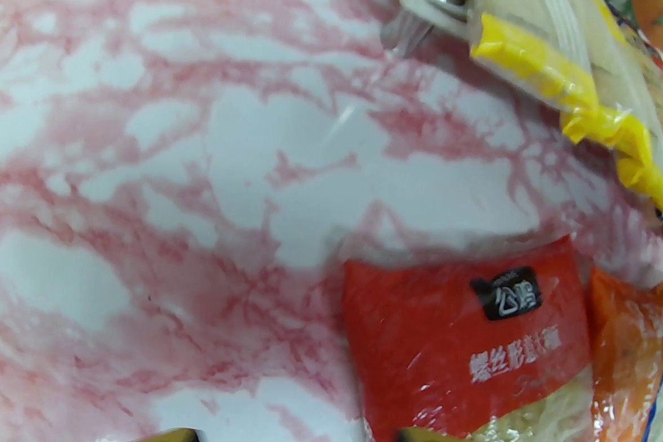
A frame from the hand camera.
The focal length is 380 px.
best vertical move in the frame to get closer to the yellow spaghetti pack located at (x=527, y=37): up
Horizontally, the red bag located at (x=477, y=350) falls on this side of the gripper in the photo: right
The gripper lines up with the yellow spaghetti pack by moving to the right.
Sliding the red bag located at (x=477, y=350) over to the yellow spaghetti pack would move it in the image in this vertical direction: up.
